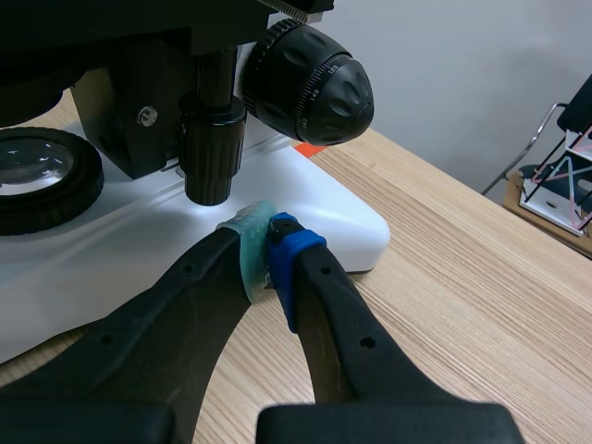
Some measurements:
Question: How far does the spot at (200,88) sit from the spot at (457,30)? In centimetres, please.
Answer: Approximately 115.6 centimetres

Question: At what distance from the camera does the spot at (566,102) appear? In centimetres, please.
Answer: Approximately 103.1 centimetres

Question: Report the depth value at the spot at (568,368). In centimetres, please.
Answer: Approximately 25.4 centimetres

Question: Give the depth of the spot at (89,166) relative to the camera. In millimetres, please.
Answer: Approximately 175 millimetres

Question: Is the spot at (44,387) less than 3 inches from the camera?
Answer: Yes

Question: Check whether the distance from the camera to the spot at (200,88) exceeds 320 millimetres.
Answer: No

